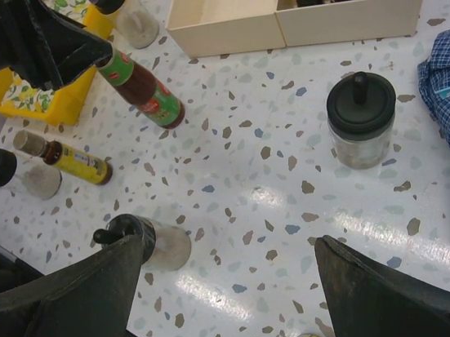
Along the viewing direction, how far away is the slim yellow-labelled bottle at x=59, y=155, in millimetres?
453 mm

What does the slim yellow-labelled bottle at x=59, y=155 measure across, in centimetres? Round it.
4 cm

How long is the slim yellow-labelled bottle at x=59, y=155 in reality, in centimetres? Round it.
15 cm

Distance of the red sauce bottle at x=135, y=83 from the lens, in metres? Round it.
0.42 m

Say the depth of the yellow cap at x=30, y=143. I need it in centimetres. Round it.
42 cm

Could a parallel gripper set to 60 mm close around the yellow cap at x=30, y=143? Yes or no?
yes

